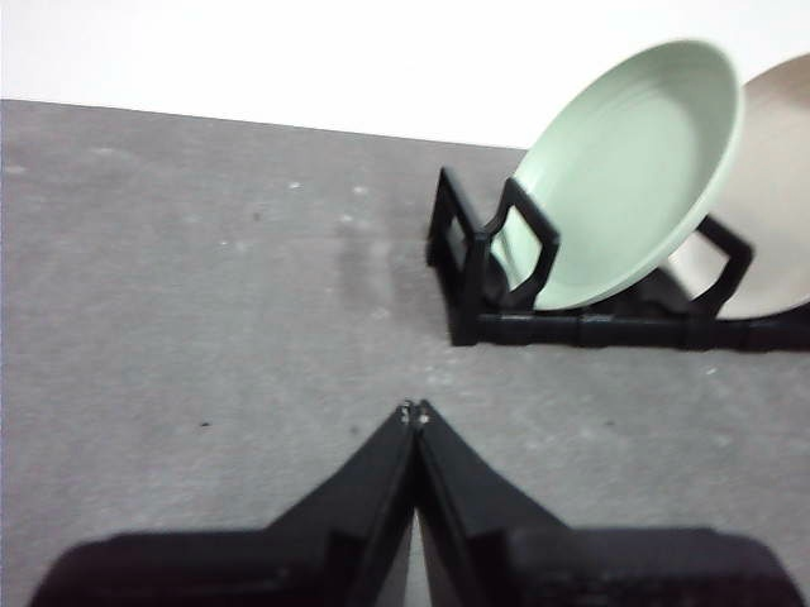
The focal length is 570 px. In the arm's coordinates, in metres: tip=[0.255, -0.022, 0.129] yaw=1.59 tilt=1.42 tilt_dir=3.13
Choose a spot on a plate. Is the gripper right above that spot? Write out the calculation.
Plate: pixel (625, 171)
Where the gripper would land: below the image
Offset right in the image ≈ 0.150 m
Offset up in the image ≈ 0.291 m
Image right, in the arm's axes = (cos(yaw), sin(yaw)) = (cos(1.59), sin(1.59)) = (-0.019, 1.000)
Image up, in the arm's axes = (-sin(yaw), cos(yaw)) = (-1.000, -0.019)
Move = offset right × image right + offset up × image up = 0.150 × (-0.019, 1.000) + 0.291 × (-1.000, -0.019) = (-0.294, 0.144) m
Target = tip + move = (0.255, -0.022) + (-0.294, 0.144) = (-0.039, 0.122) m
Distance to move = √((-0.294)² + 0.144²) = 0.327 m
Lined up (within 0.02 m)? 0.327 ≥ 0.02, so no
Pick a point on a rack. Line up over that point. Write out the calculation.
Rack: pixel (651, 312)
Where the gripper would land: below the image
Offset right in the image ≈ 0.186 m
Offset up in the image ≈ 0.255 m
Image right, in the arm's axes = (cos(yaw), sin(yaw)) = (cos(1.59), sin(1.59)) = (-0.019, 1.000)
Image up, in the arm's axes = (-sin(yaw), cos(yaw)) = (-1.000, -0.019)
Move = offset right × image right + offset up × image up = 0.186 × (-0.019, 1.000) + 0.255 × (-1.000, -0.019) = (-0.259, 0.181) m
Target = tip + move = (0.255, -0.022) + (-0.259, 0.181) = (-0.004, 0.159) m
Distance to move = √((-0.259)² + 0.181²) = 0.316 m
Lined up before the move (within 0.02 m)? 0.316 ≥ 0.02, so no
